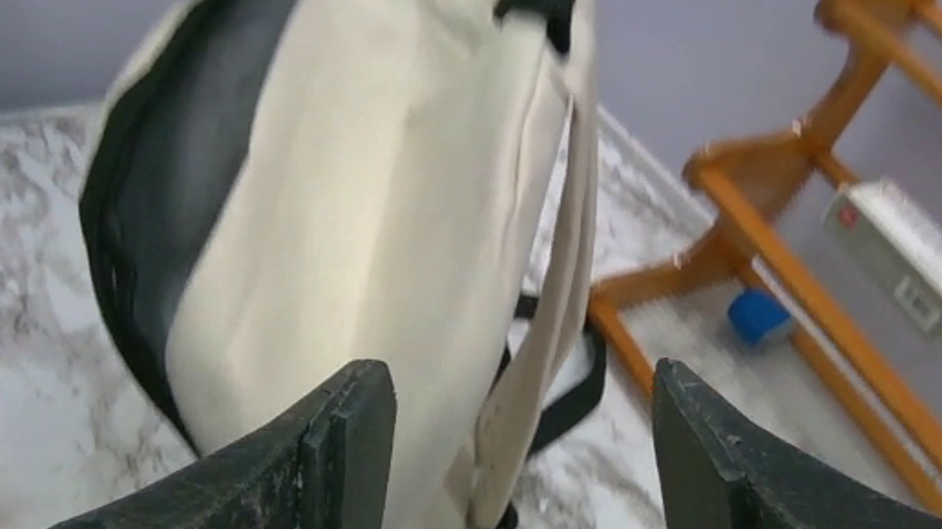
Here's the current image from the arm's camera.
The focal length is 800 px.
Along the approach direction, how far is the bag at (x=373, y=179) past the fingertips? Give it in metres. Format: JSON
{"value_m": 0.104}
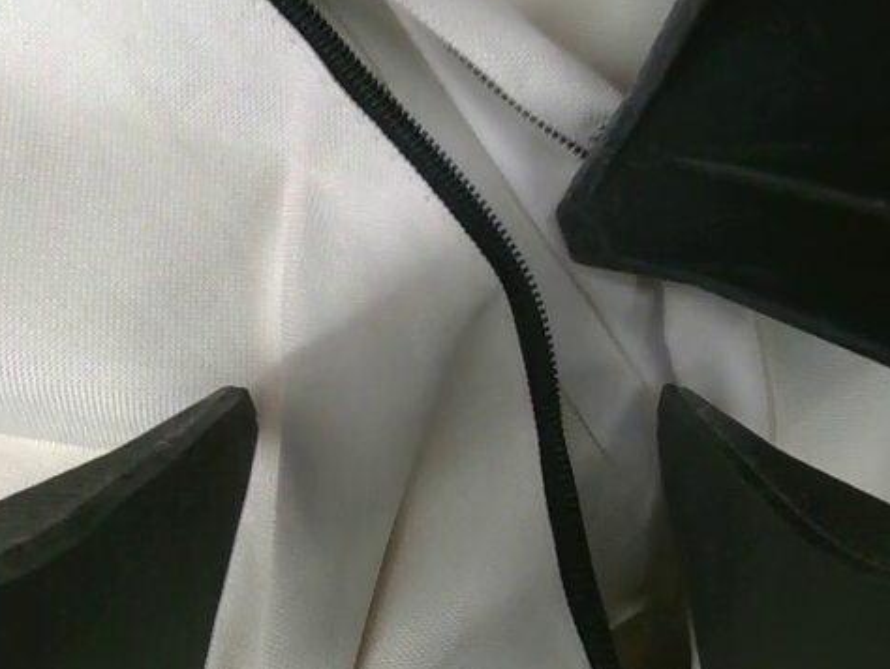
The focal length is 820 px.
Along the approach direction, how far is the black zipper at (x=440, y=188) past the fingertips? Give it in metres. Format: JSON
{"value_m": 0.032}
